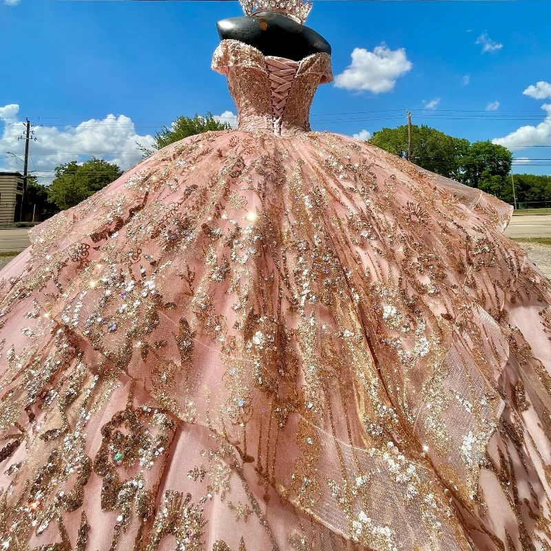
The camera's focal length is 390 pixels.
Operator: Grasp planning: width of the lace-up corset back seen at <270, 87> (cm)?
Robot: 36 cm
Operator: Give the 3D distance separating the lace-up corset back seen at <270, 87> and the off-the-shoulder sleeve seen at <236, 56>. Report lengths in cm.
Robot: 14 cm
